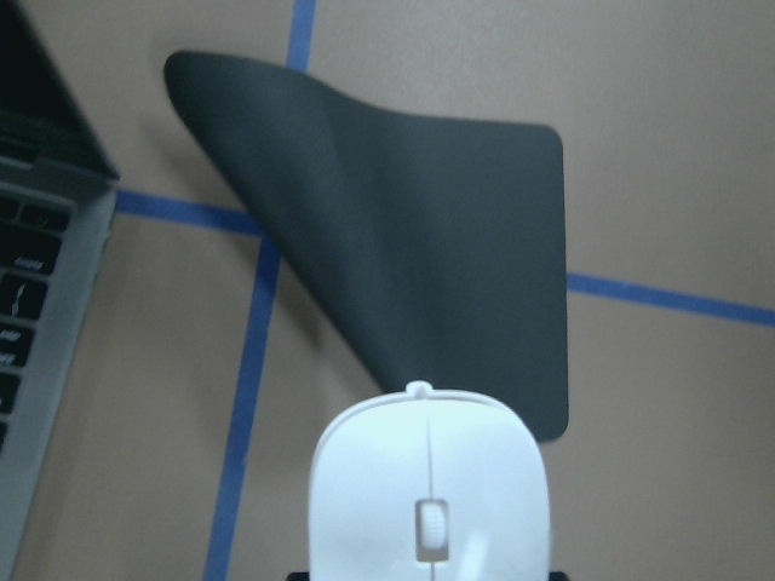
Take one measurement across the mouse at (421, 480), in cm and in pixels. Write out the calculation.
Actual span ≈ 5.6 cm
Endpoints: (310, 480), (546, 480)
Span in the image = 546 - 310 = 236 px
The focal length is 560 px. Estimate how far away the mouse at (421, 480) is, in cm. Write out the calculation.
Distance = focal length · actual span / span in the image = 560 · 5.6 / 236 = 13.3 cm
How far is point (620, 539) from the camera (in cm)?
30.5
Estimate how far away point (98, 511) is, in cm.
23.8
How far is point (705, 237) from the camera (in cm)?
32.6
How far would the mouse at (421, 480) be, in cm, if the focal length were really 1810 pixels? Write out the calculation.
Distance = focal length · actual span / span in the image = 1810 · 5.6 / 236 = 42.9 cm
